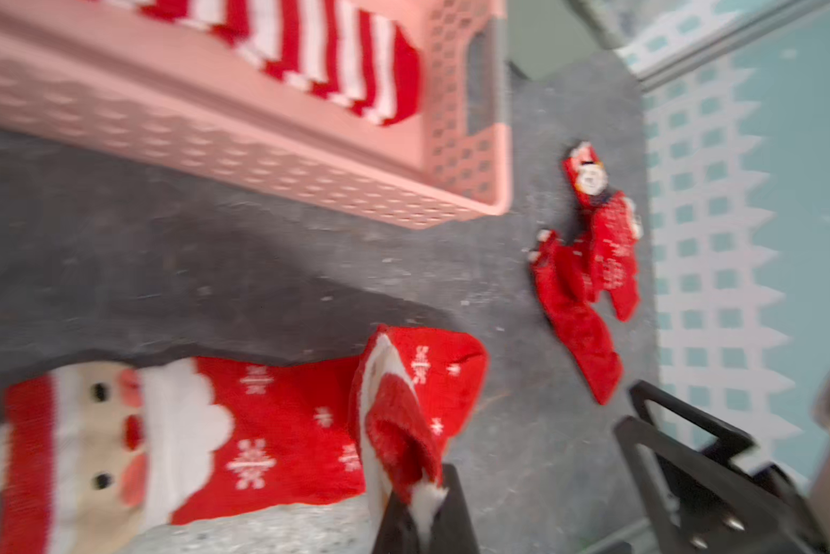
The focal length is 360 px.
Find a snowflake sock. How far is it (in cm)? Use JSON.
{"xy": [122, 450], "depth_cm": 16.0}
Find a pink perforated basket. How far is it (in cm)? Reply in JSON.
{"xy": [25, 58], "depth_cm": 10.8}
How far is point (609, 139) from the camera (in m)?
0.573
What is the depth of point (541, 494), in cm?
36.5
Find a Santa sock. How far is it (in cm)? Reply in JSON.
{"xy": [556, 265], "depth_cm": 40.8}
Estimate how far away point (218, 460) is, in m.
0.188
